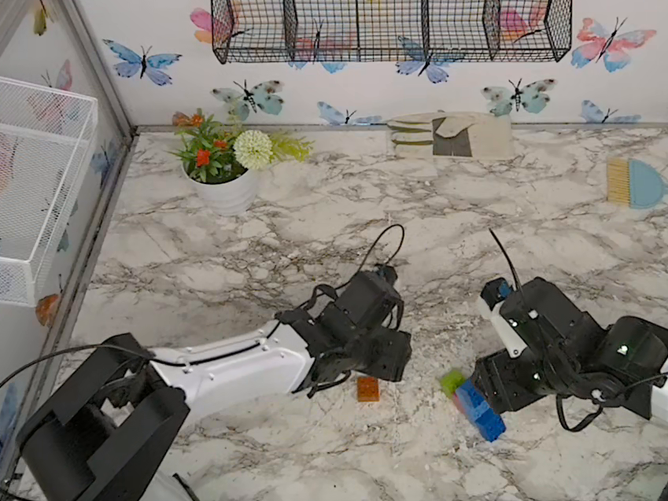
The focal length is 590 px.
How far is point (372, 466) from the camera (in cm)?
82.6
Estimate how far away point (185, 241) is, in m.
1.06
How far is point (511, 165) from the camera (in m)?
1.18
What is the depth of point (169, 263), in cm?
103.0
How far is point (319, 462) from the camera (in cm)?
82.6
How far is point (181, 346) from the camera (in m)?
0.94
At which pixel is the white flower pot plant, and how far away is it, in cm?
(220, 160), 98.7 cm
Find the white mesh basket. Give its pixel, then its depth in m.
(0, 178), 0.894 m
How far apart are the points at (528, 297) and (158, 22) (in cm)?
81.9
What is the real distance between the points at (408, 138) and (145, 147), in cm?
53.7
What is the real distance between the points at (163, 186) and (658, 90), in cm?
100.2
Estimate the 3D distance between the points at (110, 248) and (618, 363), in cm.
87.1
